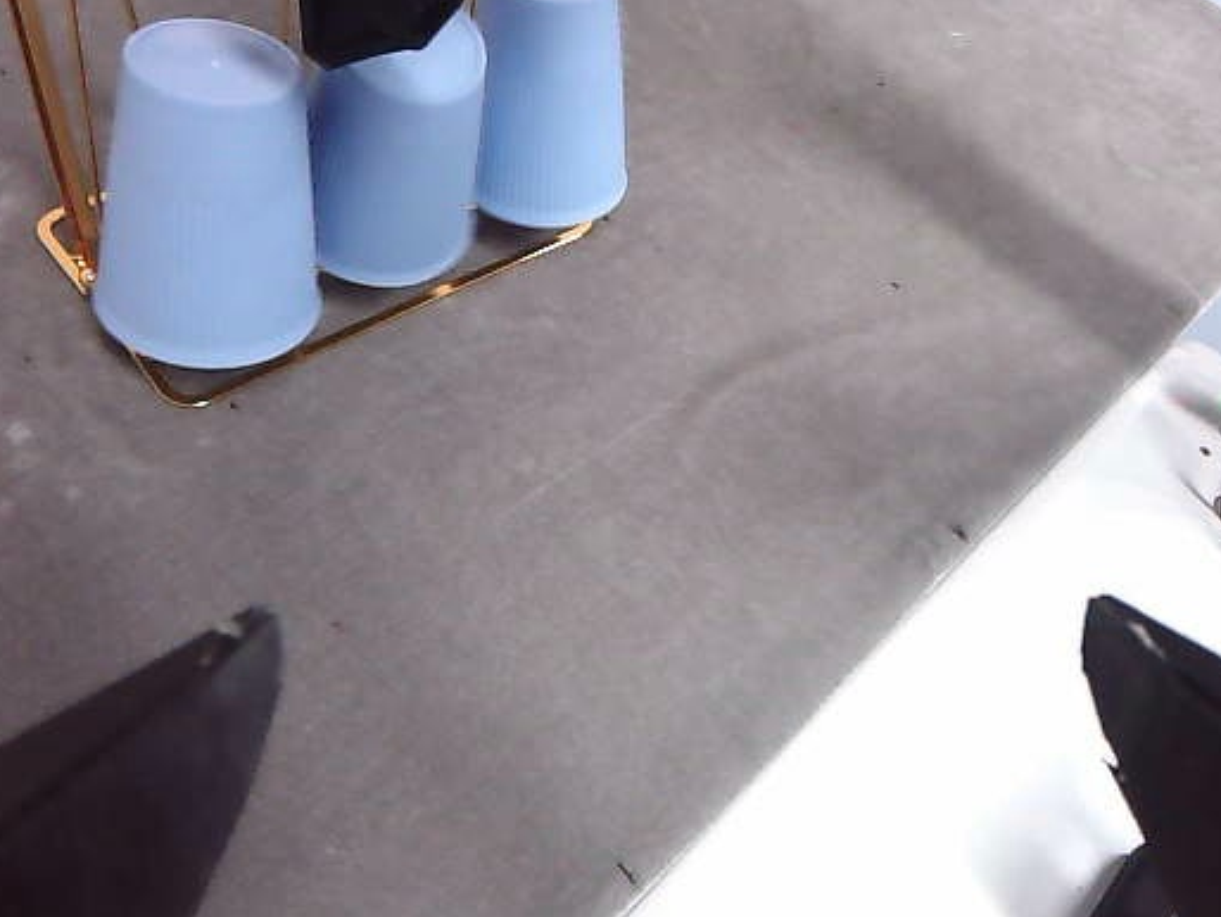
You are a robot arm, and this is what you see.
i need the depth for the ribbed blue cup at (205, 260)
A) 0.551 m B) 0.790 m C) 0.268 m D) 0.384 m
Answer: D
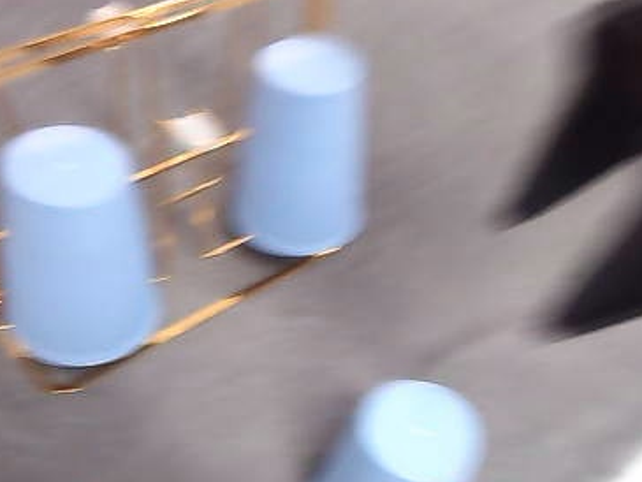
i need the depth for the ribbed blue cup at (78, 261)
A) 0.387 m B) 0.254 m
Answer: A
